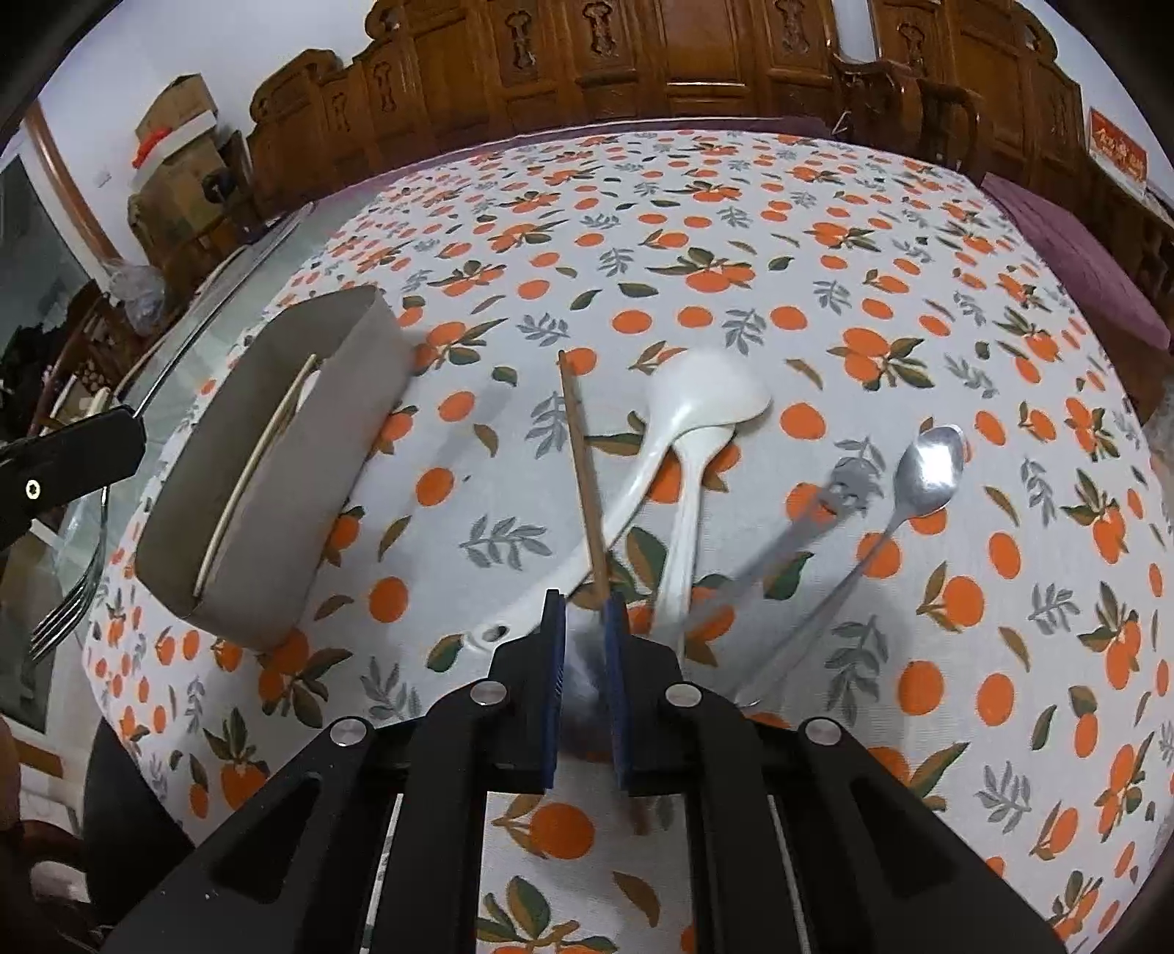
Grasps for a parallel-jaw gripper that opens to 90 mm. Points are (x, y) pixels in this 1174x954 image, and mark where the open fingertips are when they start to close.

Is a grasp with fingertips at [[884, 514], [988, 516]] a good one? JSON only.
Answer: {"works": false, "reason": "slips"}

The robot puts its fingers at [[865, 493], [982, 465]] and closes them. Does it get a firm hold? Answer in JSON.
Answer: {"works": true}

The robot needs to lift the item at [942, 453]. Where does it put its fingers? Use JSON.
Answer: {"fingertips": [[885, 438], [968, 514]]}

